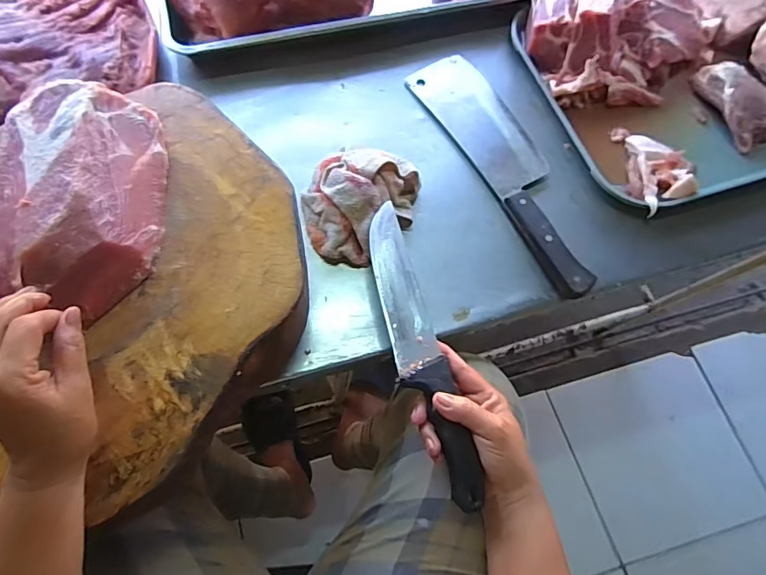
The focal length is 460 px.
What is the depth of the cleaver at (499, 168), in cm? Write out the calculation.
Opposite edges: (430, 63), (594, 285)
Actual size ≈ 34.1 cm
Size in the image = √((594 − 430)² + (285 − 63)²) = 276 px
Distance from the camera = focal length × actual size ÷ size in the image = 460 × 34.1 ÷ 276 = 56.8 cm
